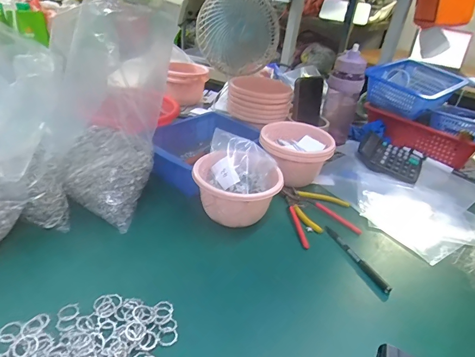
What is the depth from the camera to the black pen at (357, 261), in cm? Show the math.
Edges: (325, 227), (390, 292)
Actual size across the view ~ 14.7 cm
Size in the image = sqrt((390 - 325)**2 + (292 - 227)**2) = 92 px
Focal length ~ 340 px
Distance from the camera = focal length * actual size / size in the image = 340 * 14.7 / 92 = 54.3 cm
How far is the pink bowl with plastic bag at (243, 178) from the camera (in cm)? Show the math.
Edges: (258, 145), (212, 220)
Actual size across the view ~ 15.1 cm
Size in the image = sqrt((258 - 212)**2 + (220 - 145)**2) = 88 px
Distance from the camera = focal length * actual size / size in the image = 340 * 15.1 / 88 = 58.3 cm
